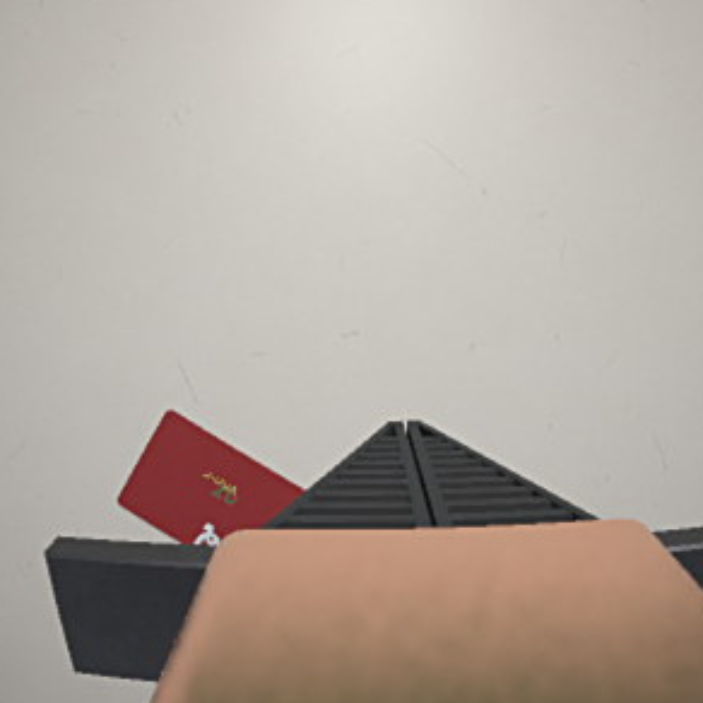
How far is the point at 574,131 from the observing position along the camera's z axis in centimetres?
30.5

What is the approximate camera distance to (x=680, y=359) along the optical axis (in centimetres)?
30.8

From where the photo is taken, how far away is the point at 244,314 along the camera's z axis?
11.43 inches

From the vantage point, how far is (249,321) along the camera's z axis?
291 mm

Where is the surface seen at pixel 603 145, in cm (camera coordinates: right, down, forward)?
(13.3, -10.9, 30.6)

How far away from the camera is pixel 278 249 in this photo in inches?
11.50

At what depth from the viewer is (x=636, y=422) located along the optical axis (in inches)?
12.03

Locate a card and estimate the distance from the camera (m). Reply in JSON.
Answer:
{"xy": [201, 485], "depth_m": 0.287}

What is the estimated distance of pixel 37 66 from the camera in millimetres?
283

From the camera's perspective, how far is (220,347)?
0.949ft

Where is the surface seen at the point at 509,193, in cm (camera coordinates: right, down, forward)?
(7.8, -7.8, 30.2)
